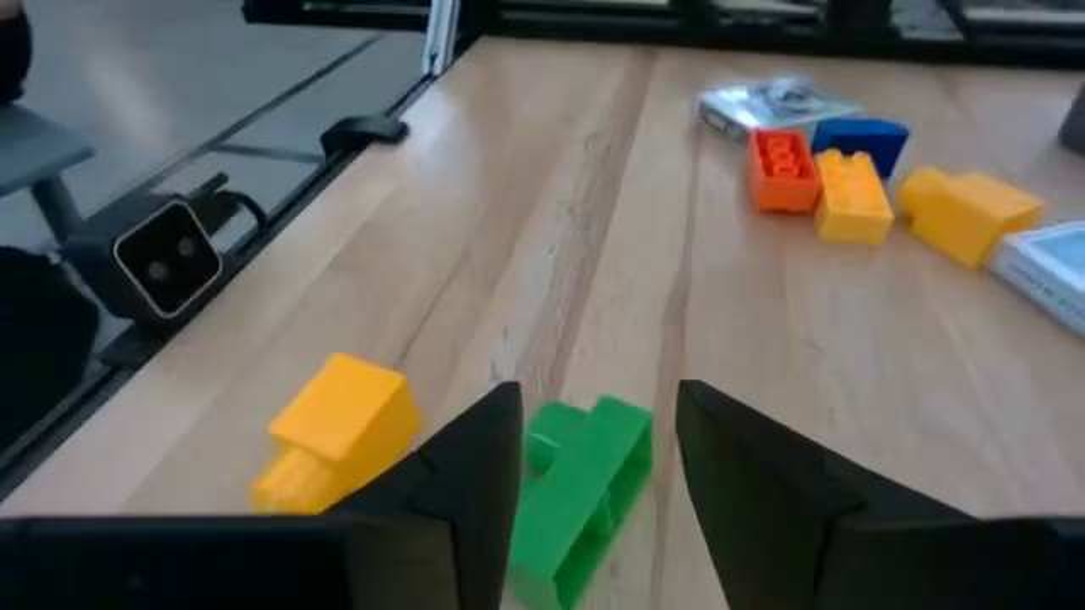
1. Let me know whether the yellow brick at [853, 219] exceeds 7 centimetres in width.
no
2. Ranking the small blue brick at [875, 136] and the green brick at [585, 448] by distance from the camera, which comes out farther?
the small blue brick
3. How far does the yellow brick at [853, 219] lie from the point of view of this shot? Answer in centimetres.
28.7 centimetres
